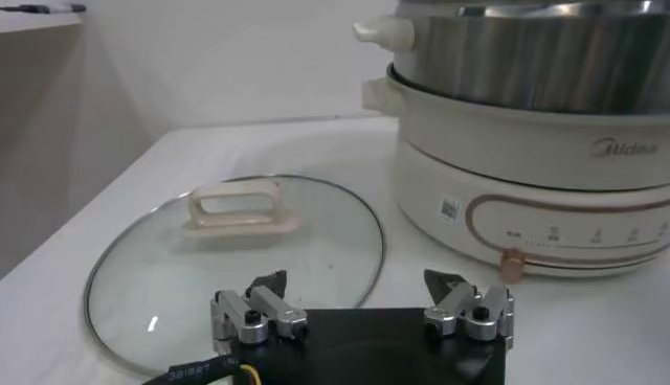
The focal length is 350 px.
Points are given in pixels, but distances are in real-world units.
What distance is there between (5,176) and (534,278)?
958 mm

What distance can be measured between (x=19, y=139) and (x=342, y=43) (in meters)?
0.66

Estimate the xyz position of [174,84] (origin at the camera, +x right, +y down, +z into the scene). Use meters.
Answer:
(-0.303, -0.206, 0.631)

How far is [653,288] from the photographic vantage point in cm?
28.3

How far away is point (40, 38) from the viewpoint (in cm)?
58.2

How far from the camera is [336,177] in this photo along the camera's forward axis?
0.47 metres

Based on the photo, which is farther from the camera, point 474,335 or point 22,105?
point 22,105

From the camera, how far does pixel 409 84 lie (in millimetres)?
297

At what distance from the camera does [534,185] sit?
25.6 cm

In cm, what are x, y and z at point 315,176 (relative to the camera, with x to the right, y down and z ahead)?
(-3.1, -2.7, 47.7)

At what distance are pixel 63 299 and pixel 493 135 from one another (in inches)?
15.37

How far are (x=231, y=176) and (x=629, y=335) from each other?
1.509 ft

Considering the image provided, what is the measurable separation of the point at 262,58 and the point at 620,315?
60.2 centimetres

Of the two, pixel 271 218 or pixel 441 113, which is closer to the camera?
pixel 441 113

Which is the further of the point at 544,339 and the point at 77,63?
the point at 77,63

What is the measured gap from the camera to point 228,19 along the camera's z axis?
580 millimetres

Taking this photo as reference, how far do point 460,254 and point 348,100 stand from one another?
16.39 inches

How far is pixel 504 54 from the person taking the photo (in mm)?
220

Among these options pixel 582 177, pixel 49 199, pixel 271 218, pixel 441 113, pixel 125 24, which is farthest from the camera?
pixel 49 199

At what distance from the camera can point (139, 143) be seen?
0.69 m

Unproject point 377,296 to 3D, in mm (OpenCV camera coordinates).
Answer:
(33, 86, 293)

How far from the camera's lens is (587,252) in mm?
264

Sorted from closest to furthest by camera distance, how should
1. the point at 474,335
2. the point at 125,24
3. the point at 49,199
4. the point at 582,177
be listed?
the point at 474,335, the point at 582,177, the point at 125,24, the point at 49,199
